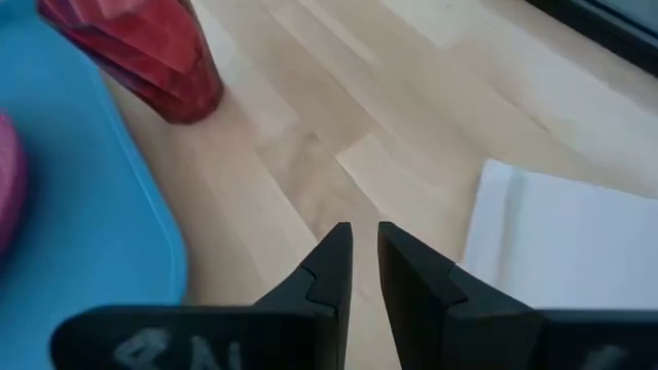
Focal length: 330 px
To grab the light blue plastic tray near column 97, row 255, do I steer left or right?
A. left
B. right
A. left

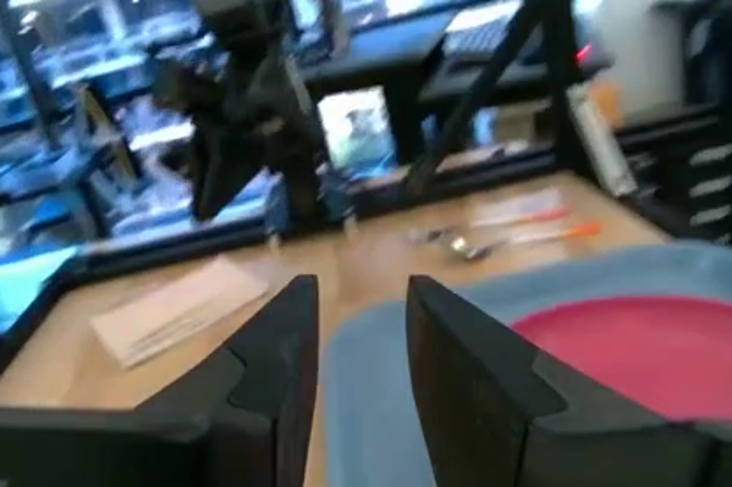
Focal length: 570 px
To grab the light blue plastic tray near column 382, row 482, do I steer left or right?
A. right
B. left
A. right

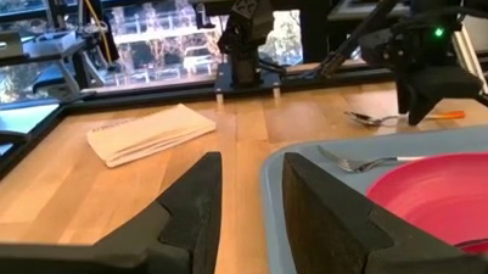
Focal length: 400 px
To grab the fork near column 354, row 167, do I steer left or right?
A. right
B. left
A. right

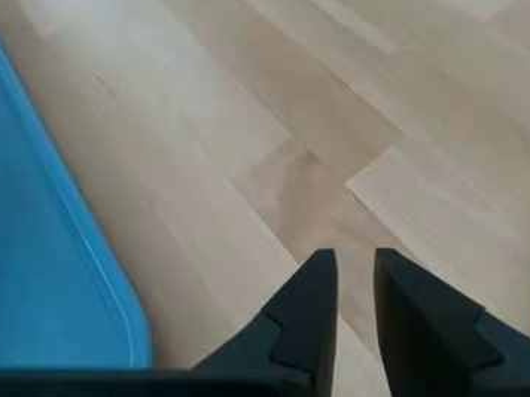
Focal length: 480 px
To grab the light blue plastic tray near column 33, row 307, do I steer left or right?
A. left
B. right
A. left

